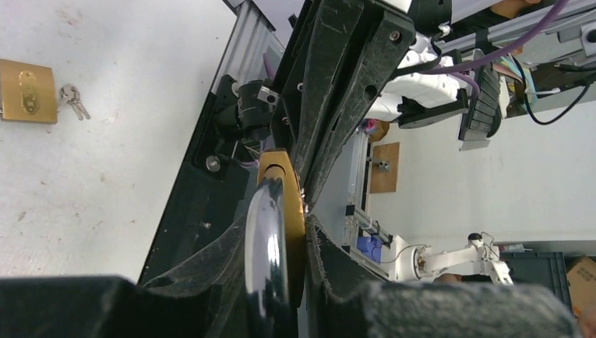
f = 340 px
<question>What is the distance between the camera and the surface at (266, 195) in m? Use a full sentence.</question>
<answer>From the lens, the surface at (266, 195) is about 0.095 m away.</answer>
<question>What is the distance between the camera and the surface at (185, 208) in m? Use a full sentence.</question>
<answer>From the lens, the surface at (185, 208) is about 0.531 m away.</answer>
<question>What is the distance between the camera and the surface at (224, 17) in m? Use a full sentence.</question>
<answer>From the lens, the surface at (224, 17) is about 0.676 m away.</answer>
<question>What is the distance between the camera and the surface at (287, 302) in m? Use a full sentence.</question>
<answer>From the lens, the surface at (287, 302) is about 0.084 m away.</answer>
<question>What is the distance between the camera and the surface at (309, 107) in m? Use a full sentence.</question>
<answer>From the lens, the surface at (309, 107) is about 0.197 m away.</answer>
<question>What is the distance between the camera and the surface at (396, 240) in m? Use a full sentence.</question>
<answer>From the lens, the surface at (396, 240) is about 1.109 m away.</answer>
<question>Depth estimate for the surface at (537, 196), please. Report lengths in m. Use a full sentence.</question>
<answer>The depth at the surface at (537, 196) is 2.163 m.</answer>
